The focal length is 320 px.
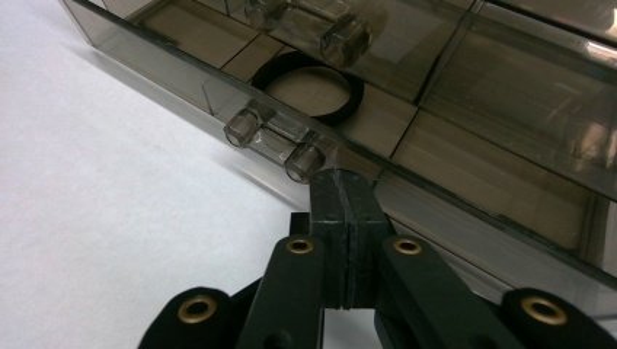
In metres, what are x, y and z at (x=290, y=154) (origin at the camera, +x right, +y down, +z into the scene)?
(-0.005, -0.006, 0.096)

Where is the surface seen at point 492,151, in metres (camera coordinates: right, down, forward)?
(0.076, -0.009, 0.130)

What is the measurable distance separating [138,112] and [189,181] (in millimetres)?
43

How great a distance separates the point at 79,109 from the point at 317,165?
0.113 m

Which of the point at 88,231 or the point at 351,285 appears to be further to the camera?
the point at 88,231

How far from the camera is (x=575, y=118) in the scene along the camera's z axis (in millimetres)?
71

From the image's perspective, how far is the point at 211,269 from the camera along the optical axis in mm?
106

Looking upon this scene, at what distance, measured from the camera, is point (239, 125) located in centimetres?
9.5

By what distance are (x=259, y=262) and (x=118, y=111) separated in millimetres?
92

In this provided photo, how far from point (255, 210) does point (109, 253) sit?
51mm

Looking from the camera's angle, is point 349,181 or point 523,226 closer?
point 349,181

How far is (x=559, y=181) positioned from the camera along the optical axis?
125mm

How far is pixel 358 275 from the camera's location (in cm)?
7.3

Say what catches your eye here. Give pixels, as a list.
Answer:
- black ring (309, 89)
- little clear latch (274, 140)

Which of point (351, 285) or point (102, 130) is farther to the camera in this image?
point (102, 130)

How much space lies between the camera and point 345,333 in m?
0.097

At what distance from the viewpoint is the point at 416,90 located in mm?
89

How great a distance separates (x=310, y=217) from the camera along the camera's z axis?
7.5 cm
